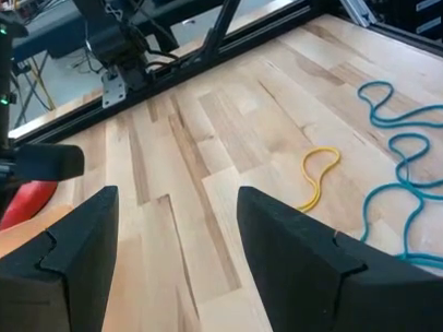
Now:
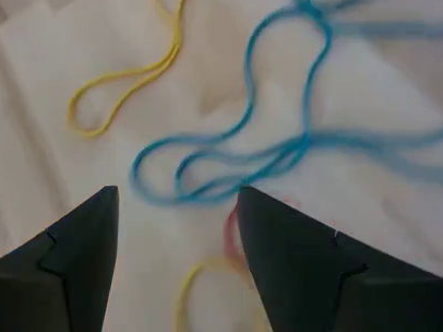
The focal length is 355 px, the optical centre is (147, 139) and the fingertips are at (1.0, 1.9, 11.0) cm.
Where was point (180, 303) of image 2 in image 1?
out of view
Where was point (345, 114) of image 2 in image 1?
[436, 244]
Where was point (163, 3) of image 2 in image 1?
[309, 175]
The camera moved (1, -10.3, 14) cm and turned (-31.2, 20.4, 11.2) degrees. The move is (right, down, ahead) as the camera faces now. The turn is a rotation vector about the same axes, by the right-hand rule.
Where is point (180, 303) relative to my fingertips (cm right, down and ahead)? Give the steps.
Same point in image 1: out of view, so can't triangulate
Depth ≈ 16.7 cm
Right of the camera = (x − centre x) × depth ÷ focal length = (180 − 147) × 16.7 ÷ 355 = 1.6 cm
Down from the camera = (y − centre y) × depth ÷ focal length = (303 − 139) × 16.7 ÷ 355 = 7.7 cm
From the fingertips = (right, down, depth) − fingertips = (1.6, 7.7, 16.7) − (1.0, 1.9, 11.0) = (0.6, 5.8, 5.7) cm
If I closed now, would that point be between the fingertips? no
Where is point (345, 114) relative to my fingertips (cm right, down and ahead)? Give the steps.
Same point in image 1: (436, 244)
Lens distortion: small
Without the rotation = (436, 244) rotated by (31.2, -20.4, -11.2) degrees = (266, 5)
Parallax in y = 5 − 114 = -109 px
Pixels from centre = 5 − 139 = -134 px
Depth = (focal length × move down − pixels from centre × move ahead) ÷ parallax = (355 × (-10.3) − (-134) × 14) ÷ (-109) = (-3656.5 − (-1876)) ÷ (-109) = -1780.5 ÷ (-109) = 16.3 cm
Right of the camera = (x − centre x) × depth ÷ focal length = (345 − 147) × 16.3 ÷ 355 = 9.1 cm
Down from the camera = (y − centre y) × depth ÷ focal length = (114 − 139) × 16.3 ÷ 355 = -1.1 cm
From the fingertips = (right, down, depth) − fingertips = (9.1, -1.1, 16.3) − (1.0, 1.9, 11.0) = (8.1, -3.0, 5.3) cm
If I closed now, would that point be between the fingertips? no
